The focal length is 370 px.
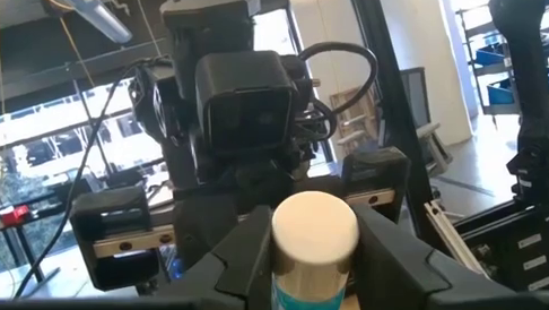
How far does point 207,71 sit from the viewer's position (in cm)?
18.4

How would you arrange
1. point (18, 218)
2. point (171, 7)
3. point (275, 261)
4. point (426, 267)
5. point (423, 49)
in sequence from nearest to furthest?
point (426, 267) → point (275, 261) → point (171, 7) → point (18, 218) → point (423, 49)

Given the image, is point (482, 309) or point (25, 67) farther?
point (25, 67)

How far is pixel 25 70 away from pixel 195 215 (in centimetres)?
493.9

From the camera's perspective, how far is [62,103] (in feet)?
13.791

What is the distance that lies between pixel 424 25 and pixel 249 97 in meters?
4.714

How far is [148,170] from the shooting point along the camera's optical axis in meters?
4.240

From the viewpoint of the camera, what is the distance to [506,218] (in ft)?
2.150

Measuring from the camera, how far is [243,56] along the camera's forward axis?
0.193m

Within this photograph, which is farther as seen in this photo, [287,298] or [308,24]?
[308,24]

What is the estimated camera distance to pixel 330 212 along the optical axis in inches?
3.74

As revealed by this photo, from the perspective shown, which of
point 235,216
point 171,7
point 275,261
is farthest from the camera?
point 171,7

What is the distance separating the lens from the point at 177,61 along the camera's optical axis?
23.8 centimetres

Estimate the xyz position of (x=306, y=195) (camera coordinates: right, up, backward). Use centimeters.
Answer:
(0.9, -1.1, -9.9)

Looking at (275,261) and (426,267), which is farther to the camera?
(275,261)

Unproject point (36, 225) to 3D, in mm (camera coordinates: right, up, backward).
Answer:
(-2688, -797, -4139)

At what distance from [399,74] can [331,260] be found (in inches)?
21.63

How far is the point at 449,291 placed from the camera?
5.9 centimetres

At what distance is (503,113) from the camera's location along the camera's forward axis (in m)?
4.511

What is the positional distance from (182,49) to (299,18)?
14.859 ft

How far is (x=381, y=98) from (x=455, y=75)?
169.56 inches

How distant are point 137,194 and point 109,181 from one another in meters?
4.405

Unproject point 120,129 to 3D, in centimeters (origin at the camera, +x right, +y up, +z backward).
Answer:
(-176.5, 29.2, -419.6)
